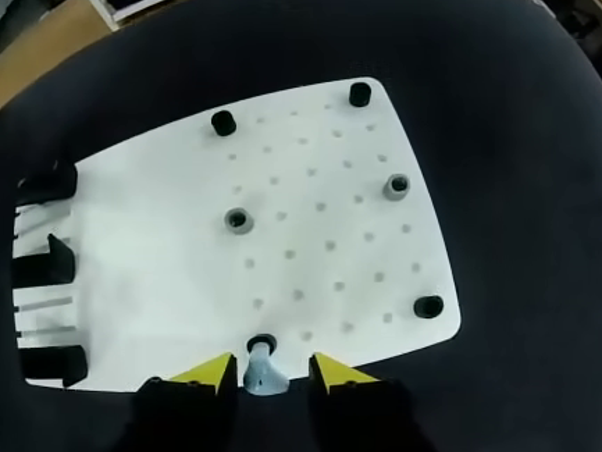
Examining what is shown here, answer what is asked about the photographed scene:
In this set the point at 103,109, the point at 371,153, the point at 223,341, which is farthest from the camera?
the point at 103,109

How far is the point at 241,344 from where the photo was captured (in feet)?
0.434

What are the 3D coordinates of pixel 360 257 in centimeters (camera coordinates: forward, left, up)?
(14.2, -2.9, -1.5)

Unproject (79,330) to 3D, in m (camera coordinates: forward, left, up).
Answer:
(0.136, 0.136, -0.062)

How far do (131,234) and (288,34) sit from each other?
0.181 m

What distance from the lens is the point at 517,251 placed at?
0.142 meters

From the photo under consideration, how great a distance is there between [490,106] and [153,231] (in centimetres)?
23.7

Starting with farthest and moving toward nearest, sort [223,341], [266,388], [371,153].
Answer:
[371,153]
[223,341]
[266,388]

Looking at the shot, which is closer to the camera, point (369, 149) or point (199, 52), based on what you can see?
point (369, 149)

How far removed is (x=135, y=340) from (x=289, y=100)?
0.165m

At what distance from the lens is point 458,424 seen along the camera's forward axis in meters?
0.118

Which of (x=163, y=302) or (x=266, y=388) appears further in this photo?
(x=163, y=302)

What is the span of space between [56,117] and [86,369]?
0.742 feet

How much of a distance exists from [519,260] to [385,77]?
0.144 metres

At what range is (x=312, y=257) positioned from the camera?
0.468 feet

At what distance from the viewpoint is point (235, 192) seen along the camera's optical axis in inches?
6.02

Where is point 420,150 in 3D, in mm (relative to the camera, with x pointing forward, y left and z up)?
(160, -70, 45)

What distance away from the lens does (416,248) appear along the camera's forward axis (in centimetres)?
14.2

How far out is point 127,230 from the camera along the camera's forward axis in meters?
0.151

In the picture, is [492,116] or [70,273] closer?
[70,273]

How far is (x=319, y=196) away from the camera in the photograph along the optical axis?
0.494 feet

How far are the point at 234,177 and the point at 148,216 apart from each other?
55 millimetres

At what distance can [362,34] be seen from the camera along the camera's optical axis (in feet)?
0.619
